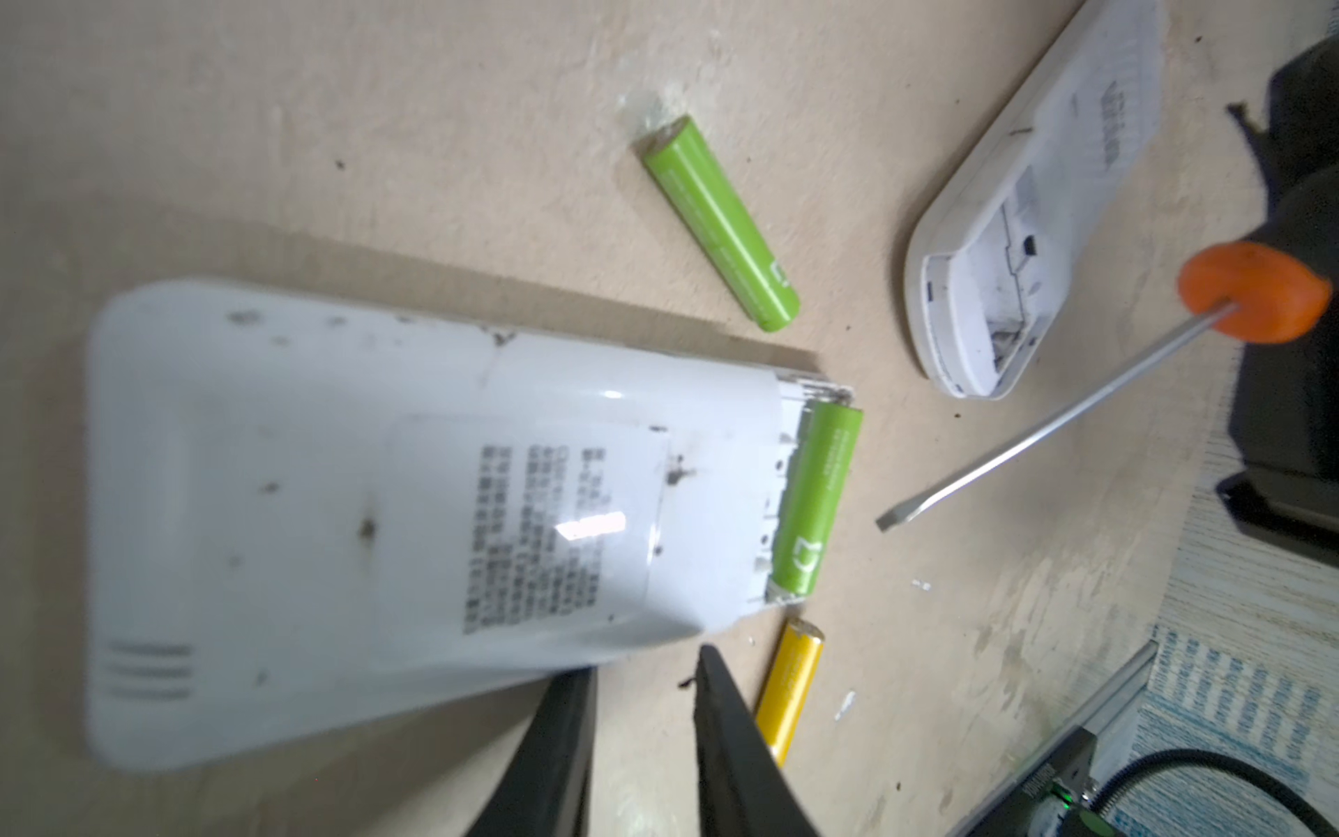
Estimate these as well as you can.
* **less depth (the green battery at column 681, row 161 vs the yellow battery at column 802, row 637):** The green battery.
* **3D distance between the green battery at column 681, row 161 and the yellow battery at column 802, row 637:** 11 cm.
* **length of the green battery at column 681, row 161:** 4 cm.
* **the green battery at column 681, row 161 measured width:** 1 cm.
